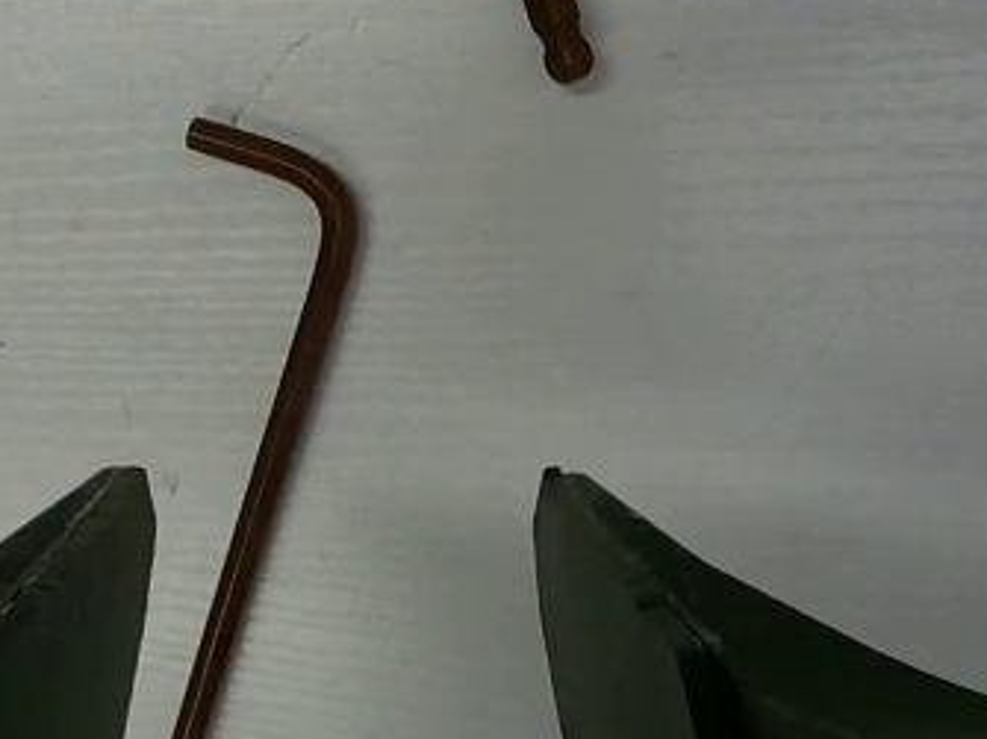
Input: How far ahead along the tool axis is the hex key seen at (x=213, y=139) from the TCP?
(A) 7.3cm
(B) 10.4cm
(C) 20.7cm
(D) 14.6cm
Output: (A)
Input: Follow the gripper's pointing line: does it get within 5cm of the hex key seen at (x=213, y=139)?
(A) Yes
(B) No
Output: (A)
